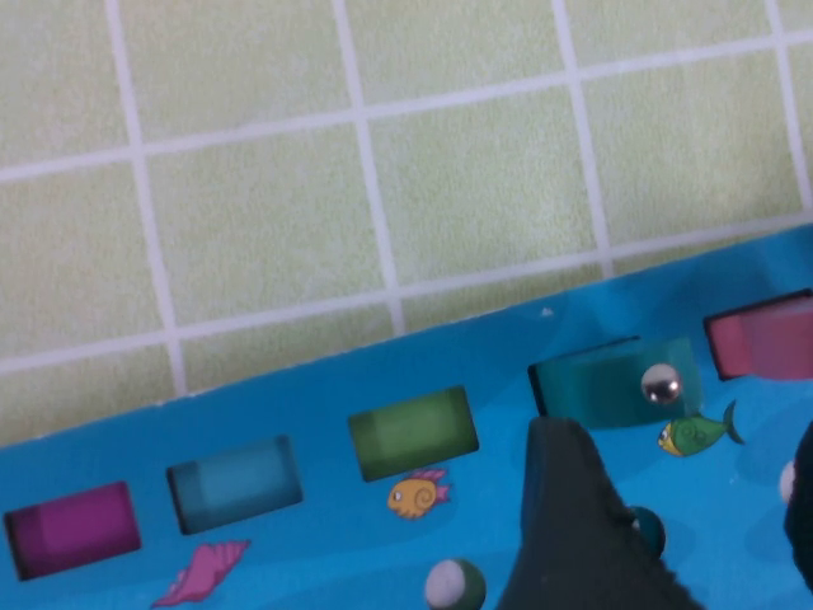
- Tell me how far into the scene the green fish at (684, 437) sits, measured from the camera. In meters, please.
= 0.162
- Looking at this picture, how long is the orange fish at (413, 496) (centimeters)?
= 1.1
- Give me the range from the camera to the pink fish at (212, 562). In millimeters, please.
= 159
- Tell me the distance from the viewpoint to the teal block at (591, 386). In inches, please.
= 5.4
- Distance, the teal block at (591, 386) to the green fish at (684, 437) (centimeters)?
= 3.7
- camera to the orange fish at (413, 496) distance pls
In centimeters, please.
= 16.1
